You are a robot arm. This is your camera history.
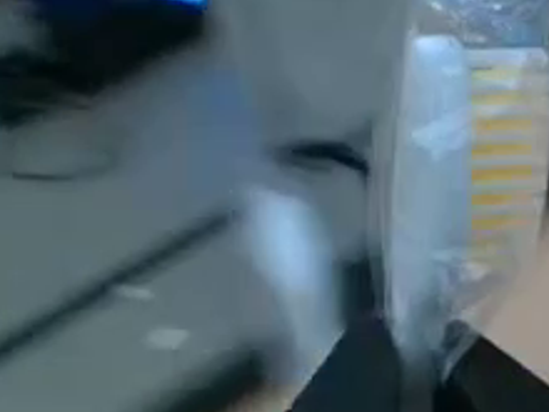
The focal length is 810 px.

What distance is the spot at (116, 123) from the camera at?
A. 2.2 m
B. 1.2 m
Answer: A. 2.2 m
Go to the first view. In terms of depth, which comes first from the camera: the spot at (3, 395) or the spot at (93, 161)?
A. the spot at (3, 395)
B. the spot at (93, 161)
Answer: A. the spot at (3, 395)
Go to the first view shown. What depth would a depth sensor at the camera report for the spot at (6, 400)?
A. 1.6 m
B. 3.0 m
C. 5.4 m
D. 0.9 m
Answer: A. 1.6 m
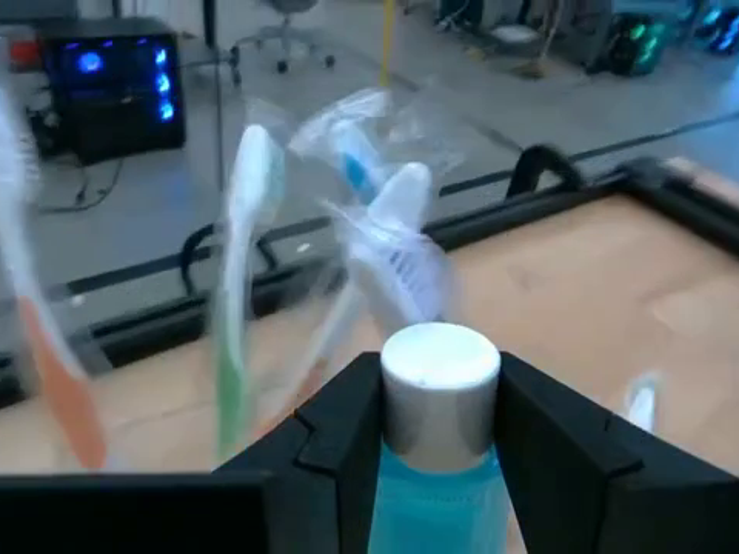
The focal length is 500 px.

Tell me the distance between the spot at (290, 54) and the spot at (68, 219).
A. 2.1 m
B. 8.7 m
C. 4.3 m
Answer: A. 2.1 m
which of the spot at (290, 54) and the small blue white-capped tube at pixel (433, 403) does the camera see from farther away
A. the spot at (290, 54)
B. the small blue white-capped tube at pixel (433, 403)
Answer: A. the spot at (290, 54)
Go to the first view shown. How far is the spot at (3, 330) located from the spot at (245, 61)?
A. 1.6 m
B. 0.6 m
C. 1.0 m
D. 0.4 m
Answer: C. 1.0 m
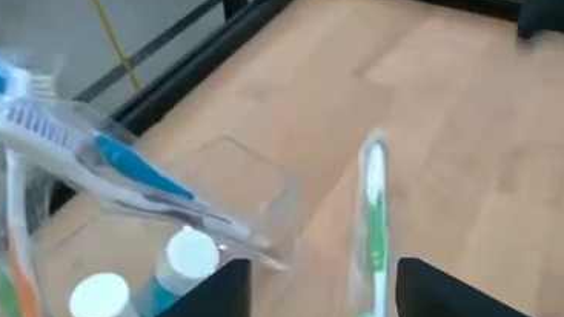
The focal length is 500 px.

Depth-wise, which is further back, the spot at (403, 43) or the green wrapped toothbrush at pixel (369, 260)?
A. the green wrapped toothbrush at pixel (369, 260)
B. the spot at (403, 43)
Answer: B. the spot at (403, 43)
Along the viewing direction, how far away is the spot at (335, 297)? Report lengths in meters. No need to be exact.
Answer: 0.3 m
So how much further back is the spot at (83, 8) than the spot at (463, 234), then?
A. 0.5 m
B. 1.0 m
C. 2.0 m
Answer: C. 2.0 m
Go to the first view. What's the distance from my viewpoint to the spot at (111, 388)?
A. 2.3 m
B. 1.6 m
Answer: B. 1.6 m
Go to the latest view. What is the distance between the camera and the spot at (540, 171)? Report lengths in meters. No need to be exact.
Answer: 0.3 m
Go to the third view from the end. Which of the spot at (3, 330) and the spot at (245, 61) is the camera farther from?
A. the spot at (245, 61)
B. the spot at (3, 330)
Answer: A. the spot at (245, 61)
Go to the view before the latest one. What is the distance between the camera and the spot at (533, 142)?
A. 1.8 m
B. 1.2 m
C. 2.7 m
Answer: C. 2.7 m
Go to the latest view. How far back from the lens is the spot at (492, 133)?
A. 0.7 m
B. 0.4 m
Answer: B. 0.4 m
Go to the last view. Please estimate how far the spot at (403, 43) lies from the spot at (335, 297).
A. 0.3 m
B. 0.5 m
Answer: A. 0.3 m
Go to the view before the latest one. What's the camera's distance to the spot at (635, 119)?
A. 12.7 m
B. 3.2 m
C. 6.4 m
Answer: B. 3.2 m
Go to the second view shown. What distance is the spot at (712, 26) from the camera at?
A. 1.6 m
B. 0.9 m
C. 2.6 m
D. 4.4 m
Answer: D. 4.4 m
